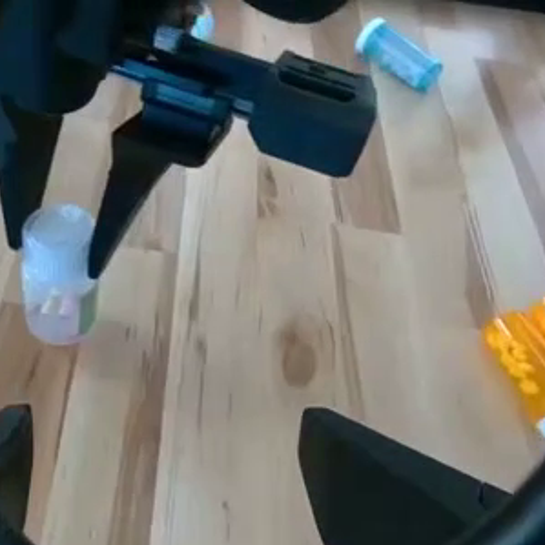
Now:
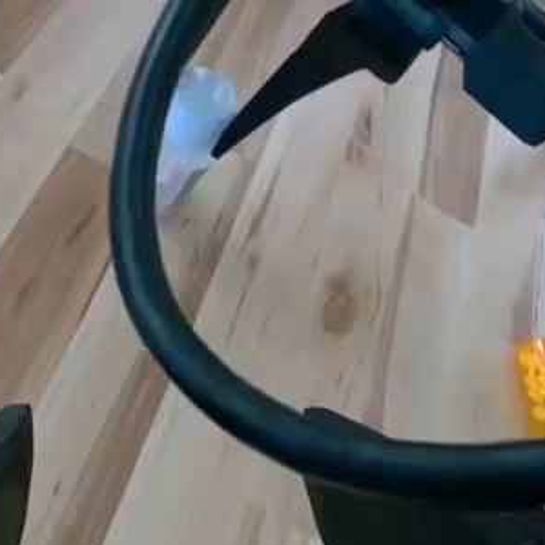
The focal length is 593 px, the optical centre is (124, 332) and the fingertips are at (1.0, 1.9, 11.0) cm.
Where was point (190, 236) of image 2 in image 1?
[135, 344]
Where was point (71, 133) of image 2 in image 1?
[1, 292]
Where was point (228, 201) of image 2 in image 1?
[161, 297]
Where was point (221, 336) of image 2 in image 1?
[191, 431]
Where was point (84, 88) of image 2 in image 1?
[1, 246]
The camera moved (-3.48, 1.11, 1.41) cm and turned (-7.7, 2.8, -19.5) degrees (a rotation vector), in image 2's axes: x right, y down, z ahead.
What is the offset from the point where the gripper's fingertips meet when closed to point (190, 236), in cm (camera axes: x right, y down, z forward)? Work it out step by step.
In image 1: (135, 344)
Lens distortion: small
Without the rotation = (135, 344) rotated by (7.7, -2.8, 19.5) degrees = (115, 264)
Shift in x = 115 − 190 = -75 px
Pixels from centre = 115 − 124 = -9 px
Depth = (focal length × move right − pixels from centre × move ahead) / shift = (593 × (-3.48) − (-9) × 1.41) / (-75) = (-2063.64 − (-12.69)) / (-75) = -2050.95 / (-75) = 27.3 cm
Right of the camera = (x − centre x) × depth / focal length = (190 − 124) × 27.3 / 593 = 3.0 cm
Down from the camera = (y − centre y) × depth / focal length = (236 − 332) × 27.3 / 593 = -4.4 cm
From the fingertips = (right, down, depth) − fingertips = (3.0, -4.4, 27.3) − (1.0, 1.9, 11.0) = (2.0, -6.3, 16.3) cm
Is that point where the fingertips would close? no
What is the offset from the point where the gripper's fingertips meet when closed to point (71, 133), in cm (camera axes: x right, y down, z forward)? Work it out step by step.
In image 1: (1, 292)
Lens distortion: small
Without the rotation = (1, 292) rotated by (7.7, -2.8, 19.5) degrees = (3, 166)
Shift in x = 3 − 71 = -68 px
Pixels from centre = 3 − 124 = -121 px
Depth = (focal length × move right − pixels from centre × move ahead) / shift = (593 × (-3.48) − (-121) × 1.41) / (-68) = (-2063.64 − (-170.61)) / (-68) = -1893.03 / (-68) = 27.8 cm
Right of the camera = (x − centre x) × depth / focal length = (71 − 124) × 27.8 / 593 = -2.5 cm
Down from the camera = (y − centre y) × depth / focal length = (133 − 332) × 27.8 / 593 = -9.3 cm
From the fingertips = (right, down, depth) − fingertips = (-2.5, -9.3, 27.8) − (1.0, 1.9, 11.0) = (-3.5, -11.2, 16.8) cm
Is that point where the fingertips would close? no
